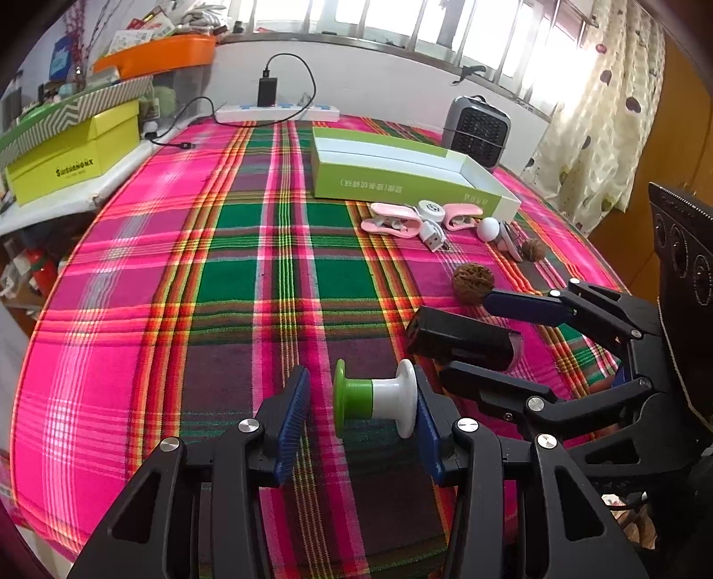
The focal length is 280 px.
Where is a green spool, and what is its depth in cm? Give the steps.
Position in the image: (352, 401)
Edges: (333, 399), (373, 399)
Span in pixels = 373 − 333 = 40 px
True span ≈ 1.5 cm
Distance = focal length × true span ÷ span in pixels = 280 × 1.5 ÷ 40 = 10.5 cm
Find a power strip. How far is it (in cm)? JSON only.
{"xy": [241, 113], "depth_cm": 40.6}
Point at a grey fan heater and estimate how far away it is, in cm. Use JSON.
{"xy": [476, 129], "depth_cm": 36.4}
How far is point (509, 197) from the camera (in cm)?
28.7
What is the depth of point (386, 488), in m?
0.098
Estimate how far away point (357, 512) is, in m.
0.089
